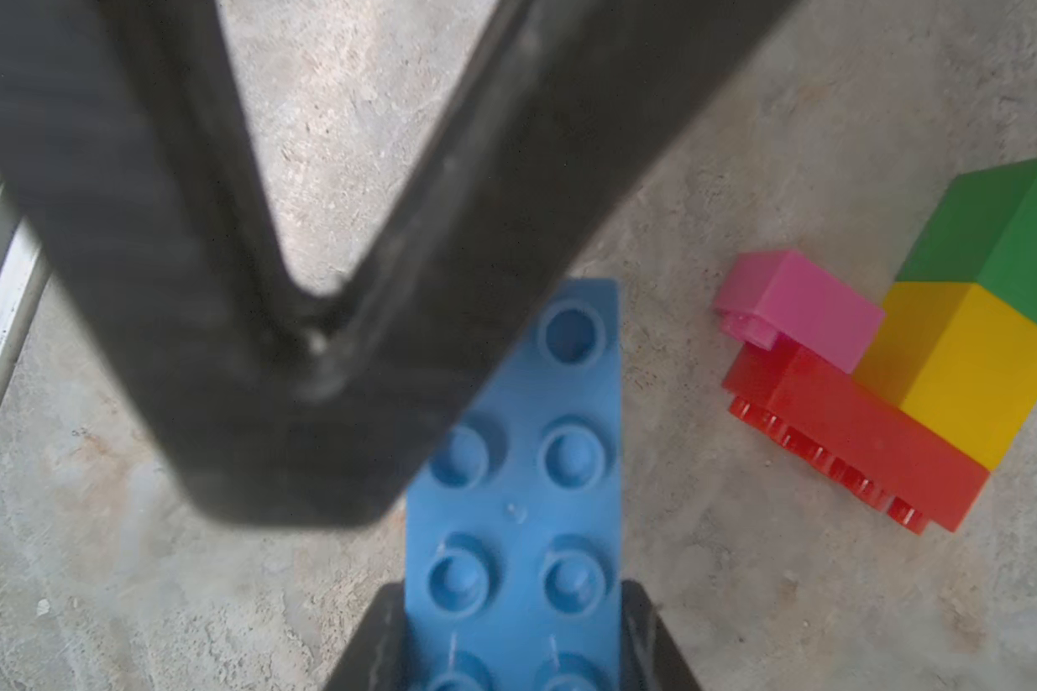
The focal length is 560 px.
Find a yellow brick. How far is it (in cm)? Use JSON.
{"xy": [957, 361], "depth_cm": 15.8}
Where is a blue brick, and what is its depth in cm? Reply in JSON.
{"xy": [515, 494], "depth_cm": 8.6}
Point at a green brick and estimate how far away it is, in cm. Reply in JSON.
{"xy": [1024, 231], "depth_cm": 15.7}
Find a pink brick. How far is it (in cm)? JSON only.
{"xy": [783, 294], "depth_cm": 15.9}
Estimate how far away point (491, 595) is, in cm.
8.4
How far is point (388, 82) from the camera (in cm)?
18.4
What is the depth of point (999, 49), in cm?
19.5
